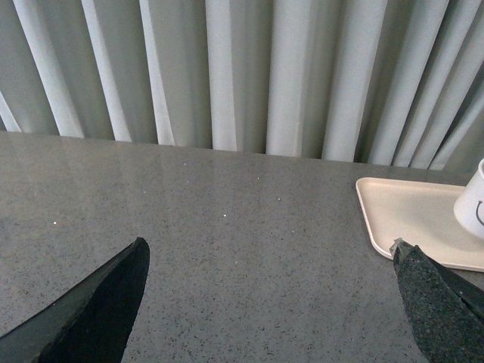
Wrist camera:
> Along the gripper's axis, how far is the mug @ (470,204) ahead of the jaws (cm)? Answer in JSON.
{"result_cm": 24.7}
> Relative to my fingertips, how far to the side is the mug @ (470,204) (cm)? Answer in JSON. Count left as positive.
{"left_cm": -28.9}
